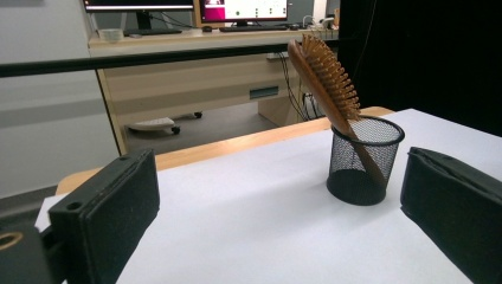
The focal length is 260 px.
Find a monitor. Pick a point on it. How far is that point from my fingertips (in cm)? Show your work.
Where the fingertips would meet: pixel (273, 159), depth ≈ 11.4 cm
Monitor: pixel (239, 12), depth ≈ 171.4 cm
Ahead = object depth − fingertip depth = 171.4 − 11.4 = 160.0 cm
Right of the fingertips ≈ -9.0 cm
Down from the fingertips ≈ -87.6 cm
Distance = √(ahead² + right² + down²) = √(160.0² + (-9.0)² + (-87.6)²) = 182.6 cm
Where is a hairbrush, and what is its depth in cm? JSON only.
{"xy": [317, 66], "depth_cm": 27.7}
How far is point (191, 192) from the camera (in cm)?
38.0
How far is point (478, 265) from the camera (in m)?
0.066
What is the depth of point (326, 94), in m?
0.285
